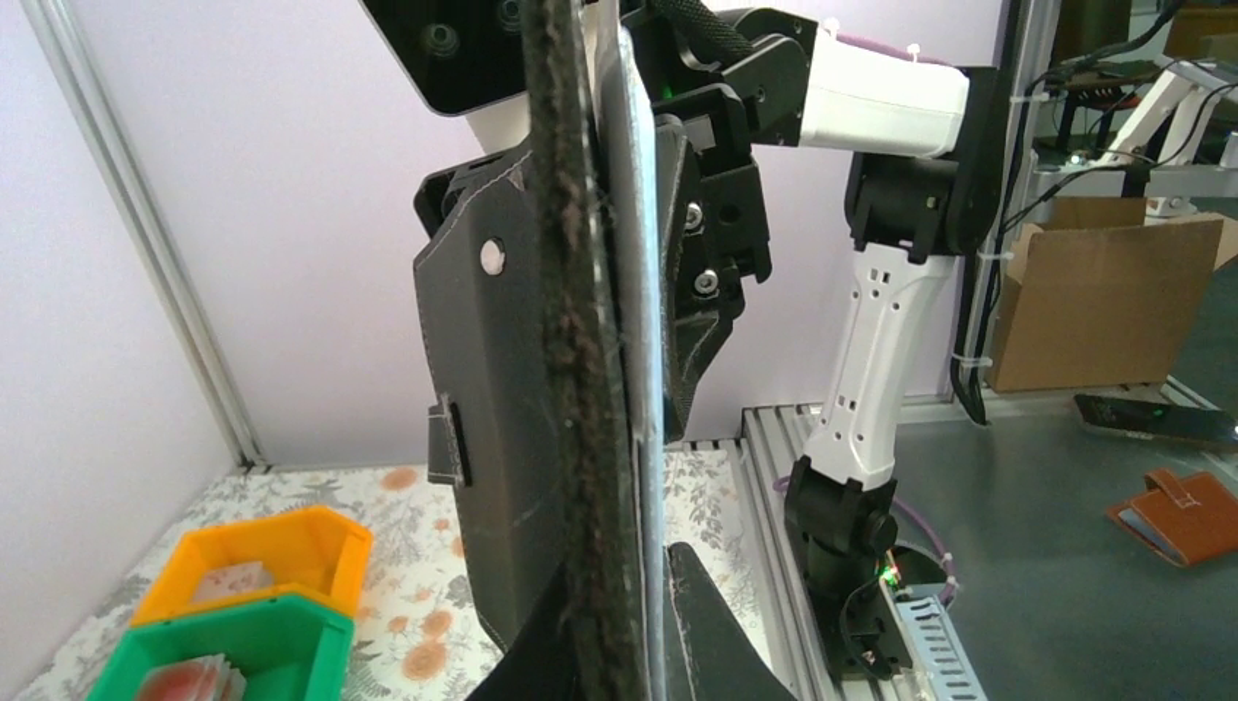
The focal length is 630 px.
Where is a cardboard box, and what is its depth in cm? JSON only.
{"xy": [1107, 276], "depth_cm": 77.7}
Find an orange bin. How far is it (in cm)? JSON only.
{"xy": [311, 546], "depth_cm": 68.0}
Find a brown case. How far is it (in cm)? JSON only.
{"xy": [1184, 507], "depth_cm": 61.6}
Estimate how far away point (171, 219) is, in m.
0.770
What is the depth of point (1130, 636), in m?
0.539
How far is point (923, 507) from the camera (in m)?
0.693
